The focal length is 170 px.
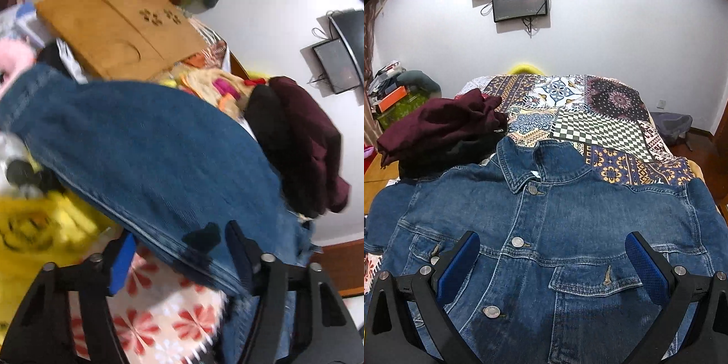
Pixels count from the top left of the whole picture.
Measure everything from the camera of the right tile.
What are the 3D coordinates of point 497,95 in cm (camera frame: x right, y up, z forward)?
(-17.8, 31.6, 56.1)

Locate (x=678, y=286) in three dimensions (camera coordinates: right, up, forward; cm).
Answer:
(5.8, -4.6, 4.9)

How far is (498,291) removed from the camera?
0.527 ft

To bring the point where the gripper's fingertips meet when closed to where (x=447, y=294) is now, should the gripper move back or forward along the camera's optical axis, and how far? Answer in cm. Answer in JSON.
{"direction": "back", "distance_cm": 7.0}

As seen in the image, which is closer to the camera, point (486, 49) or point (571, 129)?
point (571, 129)

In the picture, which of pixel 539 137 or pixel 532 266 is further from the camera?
pixel 539 137

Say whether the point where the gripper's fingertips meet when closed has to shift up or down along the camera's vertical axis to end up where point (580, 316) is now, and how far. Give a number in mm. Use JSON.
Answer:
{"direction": "down", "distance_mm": 90}

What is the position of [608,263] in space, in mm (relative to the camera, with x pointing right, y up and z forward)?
(70, -91, 169)

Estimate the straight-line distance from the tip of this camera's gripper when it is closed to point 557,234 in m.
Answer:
0.111

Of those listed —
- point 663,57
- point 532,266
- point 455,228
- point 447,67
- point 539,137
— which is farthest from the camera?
point 447,67

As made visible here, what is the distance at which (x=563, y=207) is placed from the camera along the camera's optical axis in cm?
27.0

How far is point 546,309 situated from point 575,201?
176 mm

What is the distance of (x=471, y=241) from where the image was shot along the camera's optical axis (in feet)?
0.301

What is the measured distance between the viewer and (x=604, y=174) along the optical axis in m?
0.337

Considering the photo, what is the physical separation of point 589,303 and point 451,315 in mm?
152

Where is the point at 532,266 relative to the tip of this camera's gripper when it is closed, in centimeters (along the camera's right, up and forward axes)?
(-2.1, -6.2, 6.2)

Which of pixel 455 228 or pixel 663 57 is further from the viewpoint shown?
pixel 663 57

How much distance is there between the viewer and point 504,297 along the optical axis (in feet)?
0.505

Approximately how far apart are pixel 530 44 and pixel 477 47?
44.3 centimetres

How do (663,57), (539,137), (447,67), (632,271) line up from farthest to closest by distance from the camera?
1. (447,67)
2. (663,57)
3. (539,137)
4. (632,271)

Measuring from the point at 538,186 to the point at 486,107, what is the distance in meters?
0.184

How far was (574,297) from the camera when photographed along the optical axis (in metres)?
0.148

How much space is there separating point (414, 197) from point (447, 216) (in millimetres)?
111

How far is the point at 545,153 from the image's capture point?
301mm

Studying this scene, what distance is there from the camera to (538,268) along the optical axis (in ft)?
0.622

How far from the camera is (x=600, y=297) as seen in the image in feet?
0.447

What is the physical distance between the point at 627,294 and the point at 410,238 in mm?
319
